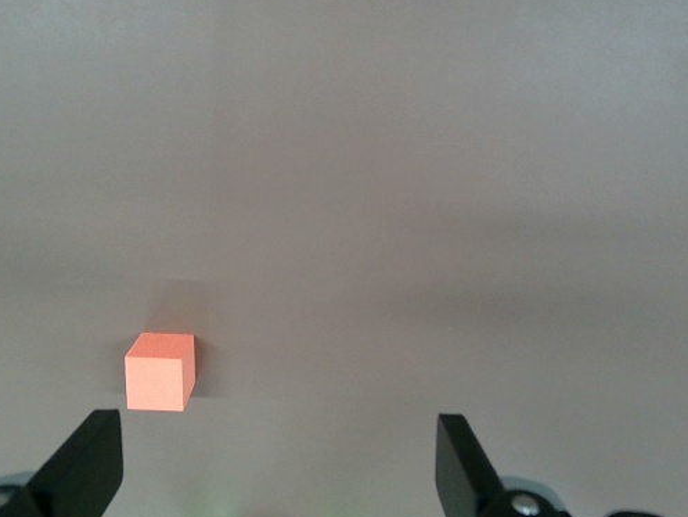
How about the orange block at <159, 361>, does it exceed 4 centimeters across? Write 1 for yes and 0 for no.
1

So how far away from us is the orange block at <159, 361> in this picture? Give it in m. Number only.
0.556

